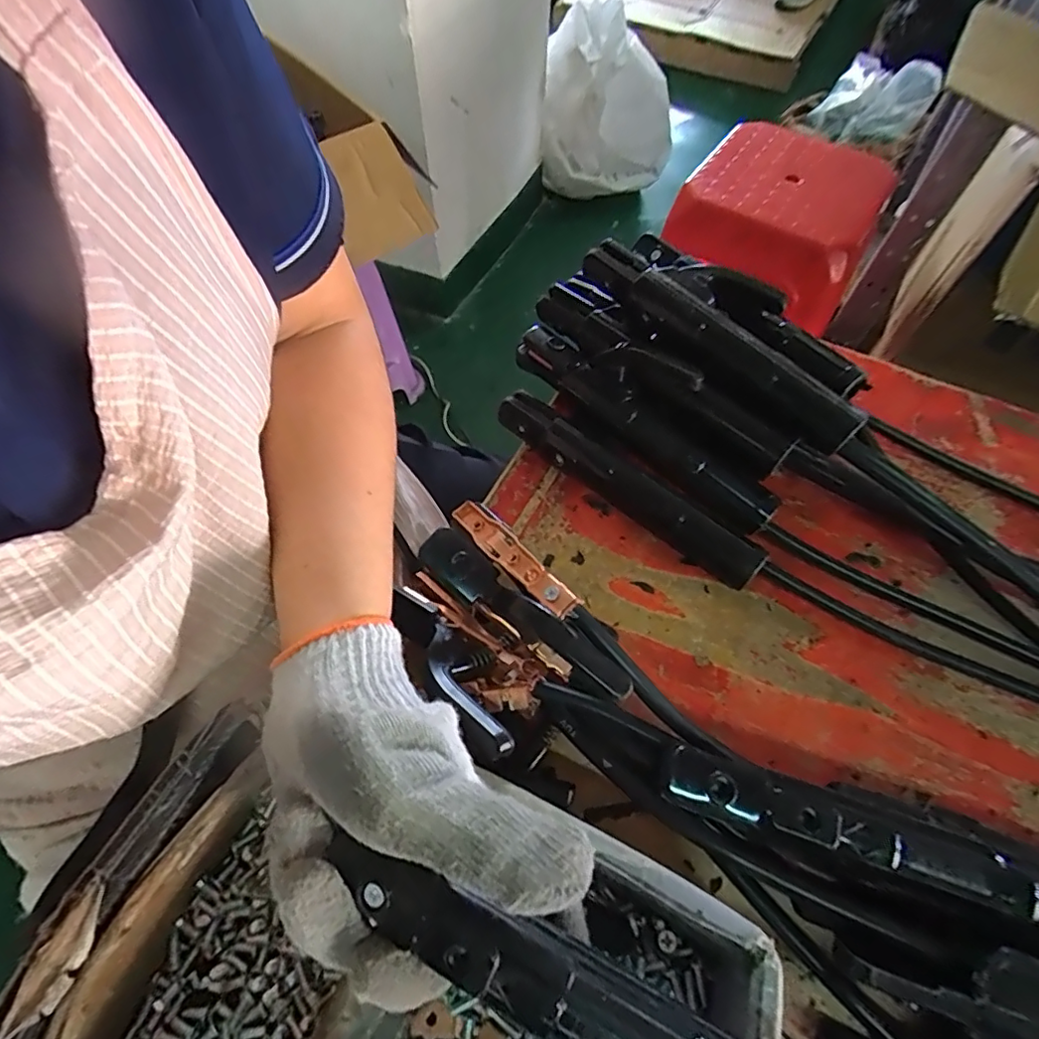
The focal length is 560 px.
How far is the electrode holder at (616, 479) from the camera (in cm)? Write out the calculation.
Edge pixels: (502, 405), (754, 576)
Actual size ≈ 19.5 cm
Size in the image = √((754 − 502)² + (576 − 405)²) = 305 px
Distance = focal length × actual size / size in the image = 560 × 19.5 / 305 = 35.8 cm
